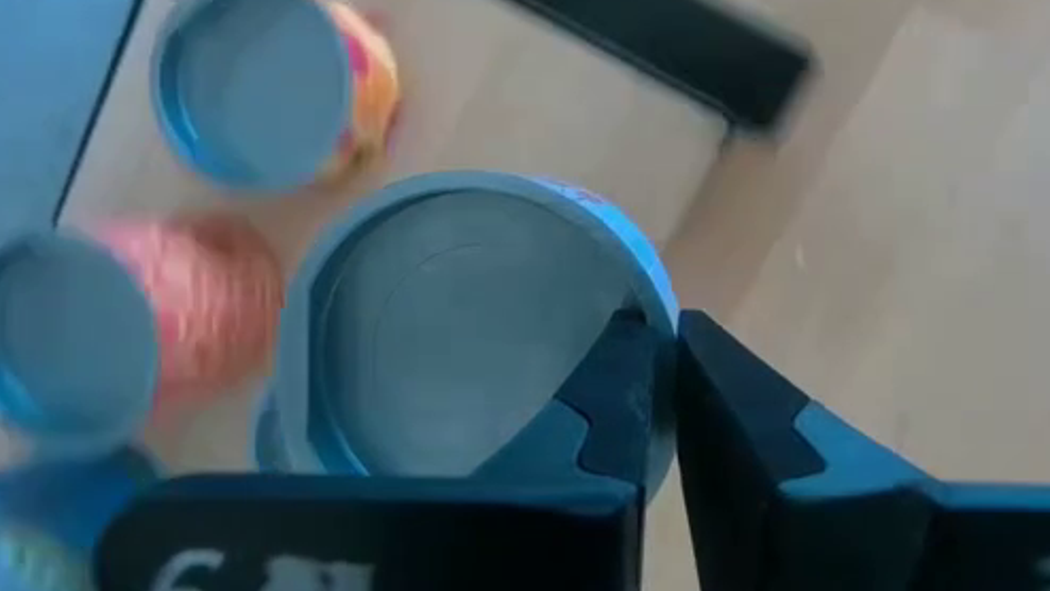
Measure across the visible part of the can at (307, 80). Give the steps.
Real span ≈ 6.9 cm
Edges: (154, 80), (396, 80)
Span in pixels = 396 - 154 = 242 px
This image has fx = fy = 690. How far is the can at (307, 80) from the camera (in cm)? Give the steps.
Depth = focal length × real span / span in pixels = 690 × 6.9 / 242 = 19.7 cm
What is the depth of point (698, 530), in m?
0.09
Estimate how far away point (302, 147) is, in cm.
19.9
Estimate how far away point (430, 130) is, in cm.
22.3
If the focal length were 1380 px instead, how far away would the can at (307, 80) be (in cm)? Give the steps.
Depth = focal length × real span / span in pixels = 1380 × 6.9 / 242 = 39.3 cm
